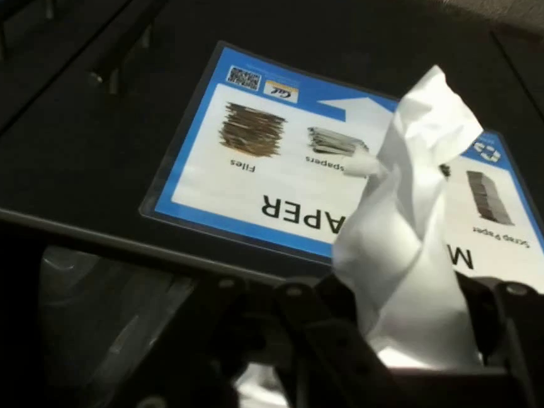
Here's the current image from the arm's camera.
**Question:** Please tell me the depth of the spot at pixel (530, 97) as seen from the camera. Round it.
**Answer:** Close to 54 centimeters.

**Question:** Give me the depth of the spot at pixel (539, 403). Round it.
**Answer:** Roughly 7 centimeters.

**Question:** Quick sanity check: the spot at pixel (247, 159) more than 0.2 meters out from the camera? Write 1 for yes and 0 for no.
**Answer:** 1

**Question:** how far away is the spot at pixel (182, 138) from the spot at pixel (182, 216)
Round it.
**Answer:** Best guess: 7 centimeters.

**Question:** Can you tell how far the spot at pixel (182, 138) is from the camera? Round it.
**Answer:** Depth: 31 centimeters.

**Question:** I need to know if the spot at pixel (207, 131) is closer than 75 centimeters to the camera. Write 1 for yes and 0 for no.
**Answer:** 1

